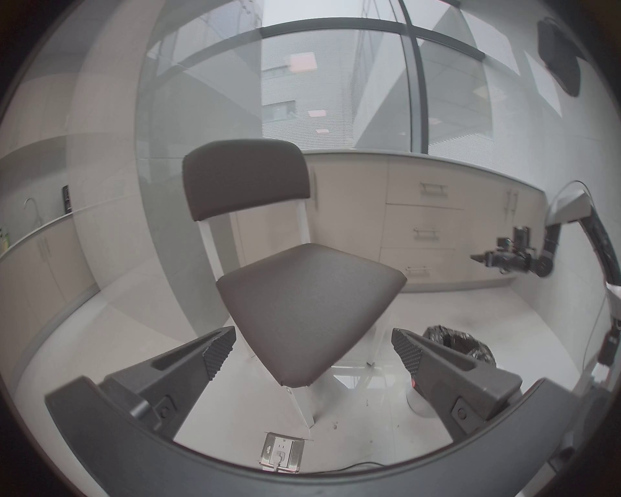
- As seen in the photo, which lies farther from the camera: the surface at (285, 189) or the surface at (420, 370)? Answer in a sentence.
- The surface at (285, 189) is further.
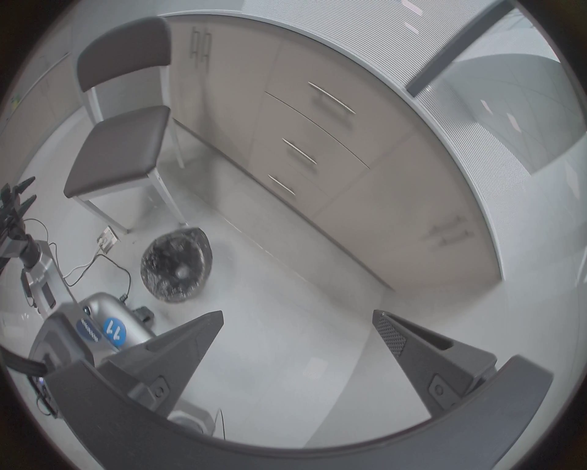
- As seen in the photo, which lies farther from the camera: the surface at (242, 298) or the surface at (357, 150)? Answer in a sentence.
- The surface at (242, 298) is further.
